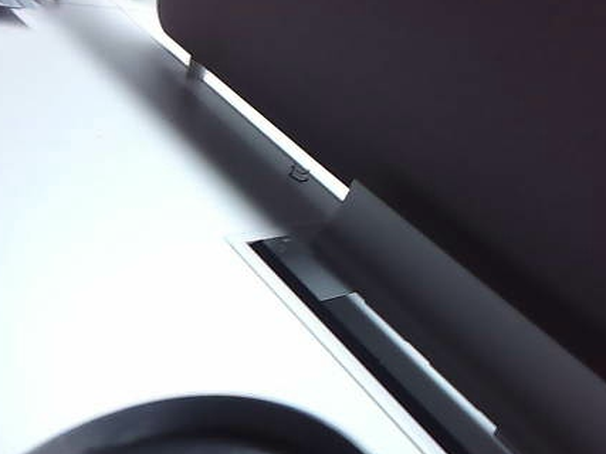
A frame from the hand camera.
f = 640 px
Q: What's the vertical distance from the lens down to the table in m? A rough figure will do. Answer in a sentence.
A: It's 0.27 m up.
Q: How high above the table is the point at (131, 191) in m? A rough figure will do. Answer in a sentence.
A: It's 0.00 m up.
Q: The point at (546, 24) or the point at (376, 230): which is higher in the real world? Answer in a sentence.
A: It's the point at (546, 24).
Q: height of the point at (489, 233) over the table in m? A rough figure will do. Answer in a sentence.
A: Its height is 0.08 m.
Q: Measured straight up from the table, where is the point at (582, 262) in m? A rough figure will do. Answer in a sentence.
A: It's 0.10 m up.
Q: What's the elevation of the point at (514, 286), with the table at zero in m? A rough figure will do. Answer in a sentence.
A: Its height is 0.06 m.
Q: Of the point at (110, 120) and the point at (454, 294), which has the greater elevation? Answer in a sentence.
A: It's the point at (454, 294).
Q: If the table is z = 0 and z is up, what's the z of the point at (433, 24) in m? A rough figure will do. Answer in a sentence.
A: It's 0.18 m up.
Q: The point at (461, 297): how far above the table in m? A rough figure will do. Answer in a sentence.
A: Its height is 0.04 m.
